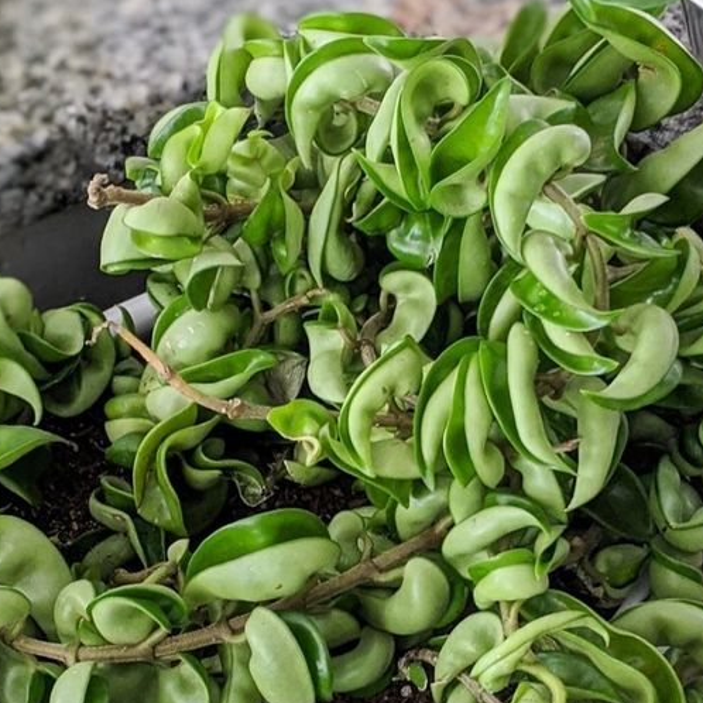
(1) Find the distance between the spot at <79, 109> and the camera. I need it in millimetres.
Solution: 992
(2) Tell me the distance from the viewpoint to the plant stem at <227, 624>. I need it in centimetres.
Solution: 74
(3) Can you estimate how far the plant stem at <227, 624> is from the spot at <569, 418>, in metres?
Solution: 0.12
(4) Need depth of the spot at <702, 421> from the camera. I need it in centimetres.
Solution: 79
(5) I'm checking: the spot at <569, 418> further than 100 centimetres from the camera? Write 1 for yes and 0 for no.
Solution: 0
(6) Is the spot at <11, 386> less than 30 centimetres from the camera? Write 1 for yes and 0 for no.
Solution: 0
